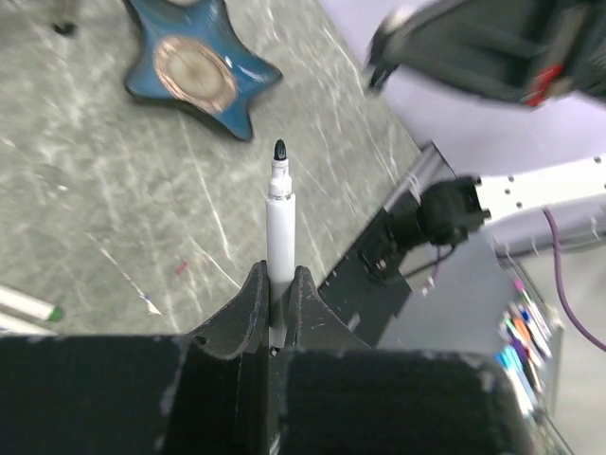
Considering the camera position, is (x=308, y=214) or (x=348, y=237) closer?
(x=308, y=214)

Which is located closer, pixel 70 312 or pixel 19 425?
pixel 19 425

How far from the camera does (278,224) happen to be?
0.369 feet

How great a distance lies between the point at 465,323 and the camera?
0.65 m

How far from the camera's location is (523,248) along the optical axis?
78.1 centimetres

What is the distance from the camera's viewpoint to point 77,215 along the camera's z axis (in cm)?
33.7

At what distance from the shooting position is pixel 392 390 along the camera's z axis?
1.28 inches

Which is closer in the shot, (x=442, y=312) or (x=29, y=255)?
(x=29, y=255)

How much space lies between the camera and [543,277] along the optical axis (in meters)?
0.88

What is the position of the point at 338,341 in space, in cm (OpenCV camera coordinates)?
(0.8, 2.3, 7.7)

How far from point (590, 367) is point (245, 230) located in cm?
100.4

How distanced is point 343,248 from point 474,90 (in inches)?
13.90

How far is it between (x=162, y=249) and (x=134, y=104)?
0.548 ft

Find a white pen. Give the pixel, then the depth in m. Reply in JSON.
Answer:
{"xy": [279, 213], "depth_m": 0.111}

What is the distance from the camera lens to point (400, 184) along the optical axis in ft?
2.20

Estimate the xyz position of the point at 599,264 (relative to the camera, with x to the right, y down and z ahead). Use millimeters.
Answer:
(673, 79, 827)

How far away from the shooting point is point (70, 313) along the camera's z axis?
1.020ft

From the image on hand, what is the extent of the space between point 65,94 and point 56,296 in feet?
0.66
